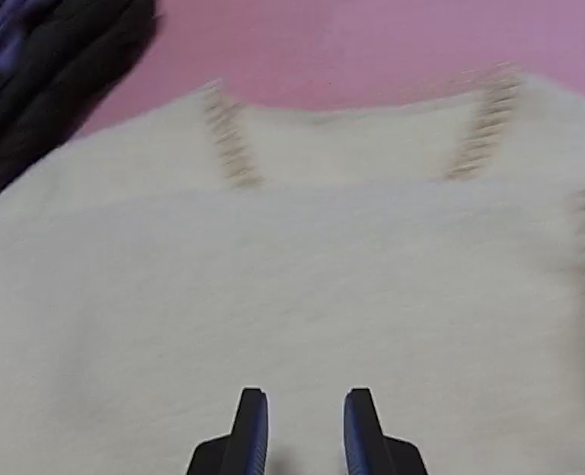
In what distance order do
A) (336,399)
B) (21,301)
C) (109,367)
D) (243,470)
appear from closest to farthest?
(243,470), (336,399), (109,367), (21,301)

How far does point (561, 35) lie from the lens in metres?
0.302

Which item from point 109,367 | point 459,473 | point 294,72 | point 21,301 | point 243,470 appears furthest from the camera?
point 294,72

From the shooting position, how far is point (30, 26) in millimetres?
317

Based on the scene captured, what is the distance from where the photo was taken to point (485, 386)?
6.00 inches

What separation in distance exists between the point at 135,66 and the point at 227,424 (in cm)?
35.1

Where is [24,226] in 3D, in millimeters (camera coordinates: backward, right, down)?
(-257, -167, -10)

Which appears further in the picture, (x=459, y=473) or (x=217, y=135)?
(x=217, y=135)

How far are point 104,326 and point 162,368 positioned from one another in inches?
1.57

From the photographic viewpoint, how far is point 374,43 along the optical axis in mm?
332

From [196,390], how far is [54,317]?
0.304 feet

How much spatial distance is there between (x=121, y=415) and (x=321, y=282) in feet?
0.328

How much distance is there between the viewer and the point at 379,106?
0.923ft

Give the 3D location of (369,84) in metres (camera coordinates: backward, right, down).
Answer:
(-0.300, 0.051, -0.104)

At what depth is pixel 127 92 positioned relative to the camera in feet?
1.211

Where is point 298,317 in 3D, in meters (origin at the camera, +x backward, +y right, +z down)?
(-0.182, 0.003, 0.032)

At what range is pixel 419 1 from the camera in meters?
0.365

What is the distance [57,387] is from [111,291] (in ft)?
0.173

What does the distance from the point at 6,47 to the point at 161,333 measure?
273mm

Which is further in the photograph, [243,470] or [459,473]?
[459,473]

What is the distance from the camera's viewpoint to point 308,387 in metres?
0.165

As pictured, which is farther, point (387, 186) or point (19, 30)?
point (19, 30)

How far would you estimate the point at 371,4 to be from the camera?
373 millimetres
